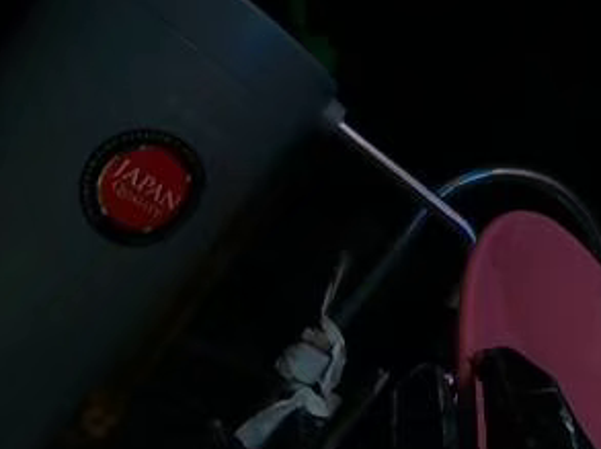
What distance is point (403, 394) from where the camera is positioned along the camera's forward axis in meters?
0.094

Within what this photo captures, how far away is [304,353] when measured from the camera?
21.66 inches

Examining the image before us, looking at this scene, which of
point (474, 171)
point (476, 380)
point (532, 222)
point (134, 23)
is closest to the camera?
point (476, 380)

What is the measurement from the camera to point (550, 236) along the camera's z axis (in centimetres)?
19.5

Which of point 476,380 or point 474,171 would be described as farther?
point 474,171

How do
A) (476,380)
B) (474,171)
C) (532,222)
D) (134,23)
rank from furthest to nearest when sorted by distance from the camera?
1. (474,171)
2. (134,23)
3. (532,222)
4. (476,380)

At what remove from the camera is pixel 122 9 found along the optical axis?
0.310 meters

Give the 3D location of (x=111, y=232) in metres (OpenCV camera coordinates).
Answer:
(-0.072, 0.003, 0.330)

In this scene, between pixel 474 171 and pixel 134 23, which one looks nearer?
pixel 134 23

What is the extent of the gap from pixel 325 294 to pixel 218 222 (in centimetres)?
22.7

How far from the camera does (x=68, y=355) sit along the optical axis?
350 mm

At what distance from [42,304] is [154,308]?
4.9 centimetres

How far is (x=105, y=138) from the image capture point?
1.036 ft

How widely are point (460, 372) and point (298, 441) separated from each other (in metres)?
0.487

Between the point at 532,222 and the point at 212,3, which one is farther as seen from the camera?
the point at 212,3

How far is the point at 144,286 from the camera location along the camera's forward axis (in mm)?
352

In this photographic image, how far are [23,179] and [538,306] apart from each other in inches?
8.00

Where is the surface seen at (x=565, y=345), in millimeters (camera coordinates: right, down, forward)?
(66, 30, 200)

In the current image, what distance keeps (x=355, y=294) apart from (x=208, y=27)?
0.892 ft

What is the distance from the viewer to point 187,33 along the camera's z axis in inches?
12.44

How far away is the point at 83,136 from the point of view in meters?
0.314

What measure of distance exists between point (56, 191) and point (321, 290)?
29.2 cm

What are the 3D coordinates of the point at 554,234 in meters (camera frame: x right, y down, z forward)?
(0.062, 0.003, 0.197)
